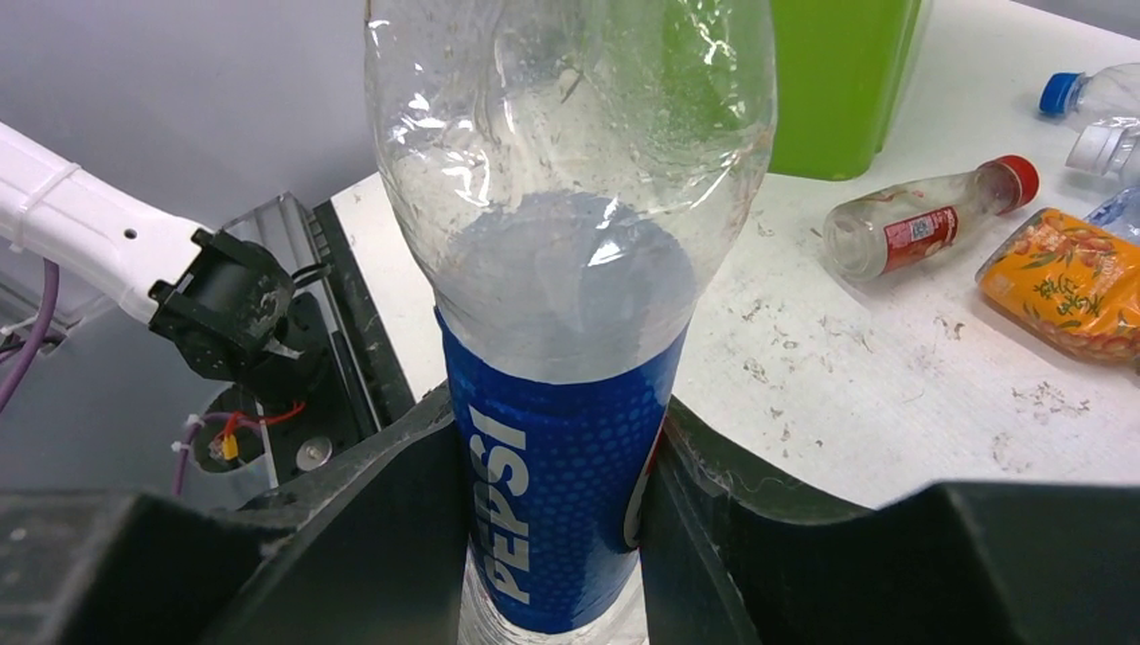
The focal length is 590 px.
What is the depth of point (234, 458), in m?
0.468
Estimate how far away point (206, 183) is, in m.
0.641
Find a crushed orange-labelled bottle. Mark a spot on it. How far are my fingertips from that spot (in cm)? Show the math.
Where the fingertips would meet: pixel (554, 393), depth ≈ 14.9 cm
Crushed orange-labelled bottle: pixel (1058, 276), depth ≈ 34.3 cm
Forward = object depth − fingertip depth = 34.3 − 14.9 = 19.4 cm
Right of the fingertips ≈ 29.6 cm
Down from the fingertips ≈ -4.5 cm
Total distance = √(forward² + right² + down²) = √(19.4² + 29.6² + (-4.5)²) = 35.7 cm
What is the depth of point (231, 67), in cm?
58.1
